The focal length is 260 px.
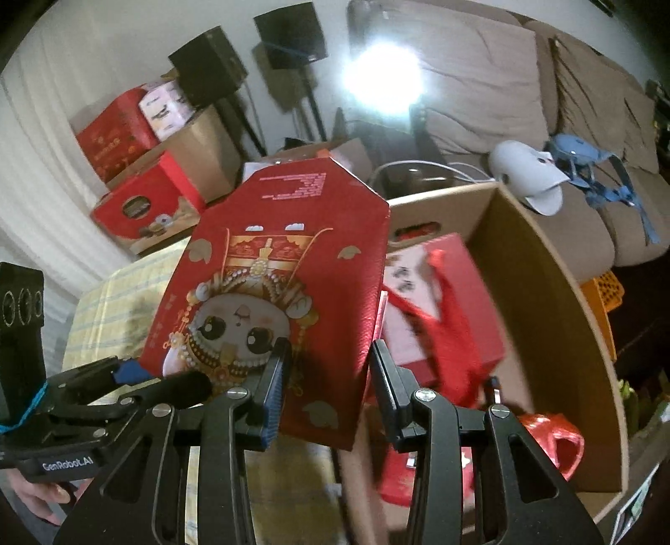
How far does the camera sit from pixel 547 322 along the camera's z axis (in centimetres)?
19.8

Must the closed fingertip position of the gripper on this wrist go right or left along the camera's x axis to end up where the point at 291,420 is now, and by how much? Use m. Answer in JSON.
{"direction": "left", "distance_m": 0.019}

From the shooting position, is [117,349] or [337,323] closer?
[337,323]

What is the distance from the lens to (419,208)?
26.7 centimetres

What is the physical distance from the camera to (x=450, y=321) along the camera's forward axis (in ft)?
0.542

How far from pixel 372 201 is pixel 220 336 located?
122mm

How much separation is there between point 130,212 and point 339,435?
810mm

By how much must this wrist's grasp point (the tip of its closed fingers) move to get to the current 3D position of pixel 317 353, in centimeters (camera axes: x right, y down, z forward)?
(-0.7, 0.0, -0.7)

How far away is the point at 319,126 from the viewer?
0.831 m

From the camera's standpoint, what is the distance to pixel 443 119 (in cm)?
54.3

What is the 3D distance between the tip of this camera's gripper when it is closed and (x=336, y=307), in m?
0.023

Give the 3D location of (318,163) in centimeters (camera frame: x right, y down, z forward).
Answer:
(-0.7, -8.6, 17.9)

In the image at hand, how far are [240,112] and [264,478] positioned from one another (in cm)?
90.0

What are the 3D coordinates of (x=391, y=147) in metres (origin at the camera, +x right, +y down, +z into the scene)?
(0.117, -0.243, 0.425)

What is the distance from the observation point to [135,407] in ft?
0.279

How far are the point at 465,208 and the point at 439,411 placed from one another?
273mm

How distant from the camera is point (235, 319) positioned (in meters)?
0.142

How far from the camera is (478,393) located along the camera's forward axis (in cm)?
14.8

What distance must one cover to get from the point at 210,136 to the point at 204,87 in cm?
16.0

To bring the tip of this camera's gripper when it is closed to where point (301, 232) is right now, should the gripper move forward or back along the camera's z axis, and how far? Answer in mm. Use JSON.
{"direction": "forward", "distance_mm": 29}

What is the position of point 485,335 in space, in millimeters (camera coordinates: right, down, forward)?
(111, 40, 156)

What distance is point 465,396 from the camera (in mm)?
144

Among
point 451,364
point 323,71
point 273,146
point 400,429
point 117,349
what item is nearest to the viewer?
point 400,429

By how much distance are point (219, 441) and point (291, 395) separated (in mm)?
62

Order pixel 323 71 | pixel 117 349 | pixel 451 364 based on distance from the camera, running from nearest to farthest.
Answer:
pixel 451 364 → pixel 117 349 → pixel 323 71

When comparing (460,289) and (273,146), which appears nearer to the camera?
(460,289)

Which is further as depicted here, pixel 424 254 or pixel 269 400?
pixel 424 254
